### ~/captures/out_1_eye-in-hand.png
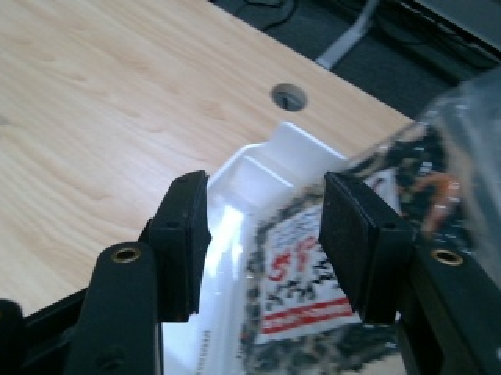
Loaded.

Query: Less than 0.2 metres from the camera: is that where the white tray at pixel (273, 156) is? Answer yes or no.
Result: no
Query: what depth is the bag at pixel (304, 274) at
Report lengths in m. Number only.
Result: 0.235
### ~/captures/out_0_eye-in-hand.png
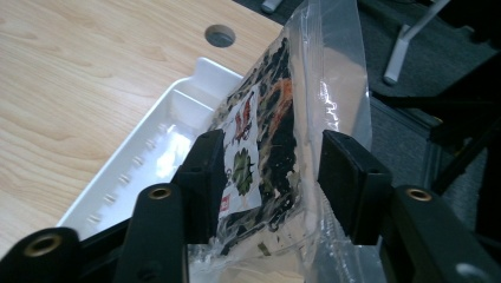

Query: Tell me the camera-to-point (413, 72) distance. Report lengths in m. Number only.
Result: 1.388
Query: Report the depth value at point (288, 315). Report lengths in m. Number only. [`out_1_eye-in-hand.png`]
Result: 0.228
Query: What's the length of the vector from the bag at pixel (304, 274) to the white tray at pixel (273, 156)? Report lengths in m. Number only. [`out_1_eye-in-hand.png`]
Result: 0.137
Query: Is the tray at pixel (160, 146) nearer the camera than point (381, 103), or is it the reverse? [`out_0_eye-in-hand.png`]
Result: tray at pixel (160, 146)
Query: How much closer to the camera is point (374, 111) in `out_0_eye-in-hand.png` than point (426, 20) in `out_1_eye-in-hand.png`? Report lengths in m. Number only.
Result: 0.520
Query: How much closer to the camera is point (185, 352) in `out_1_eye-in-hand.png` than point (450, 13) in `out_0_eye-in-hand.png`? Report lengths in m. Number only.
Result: 1.272
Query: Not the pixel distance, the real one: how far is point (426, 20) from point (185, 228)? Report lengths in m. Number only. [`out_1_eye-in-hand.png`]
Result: 2.067
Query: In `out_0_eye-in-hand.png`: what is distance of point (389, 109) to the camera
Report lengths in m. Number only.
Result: 1.239
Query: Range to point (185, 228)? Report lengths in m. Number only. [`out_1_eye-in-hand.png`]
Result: 0.075
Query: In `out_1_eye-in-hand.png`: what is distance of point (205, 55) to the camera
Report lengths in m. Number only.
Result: 0.454
